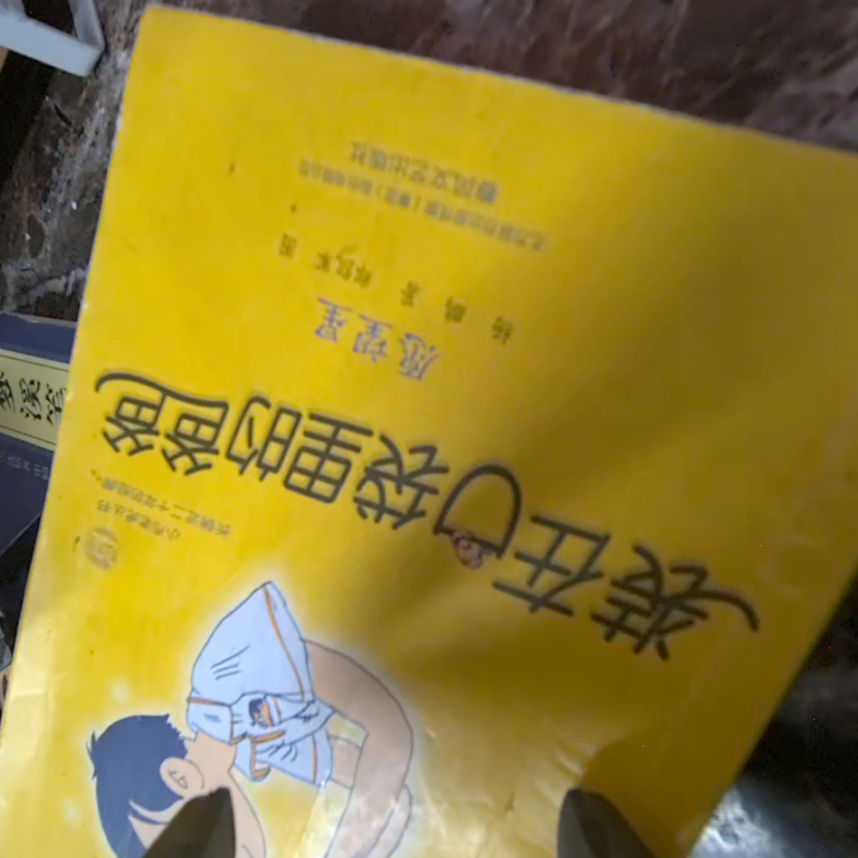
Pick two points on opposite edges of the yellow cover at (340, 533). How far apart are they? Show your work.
Real size ~ 14.7 cm
Endpoints: (54, 473), (817, 634)
Size in pixels = sqrt((817 - 54)**2 + (634 - 473)**2) = 780 px
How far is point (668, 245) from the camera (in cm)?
8.1
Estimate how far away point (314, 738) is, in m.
0.12
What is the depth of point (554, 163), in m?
0.09
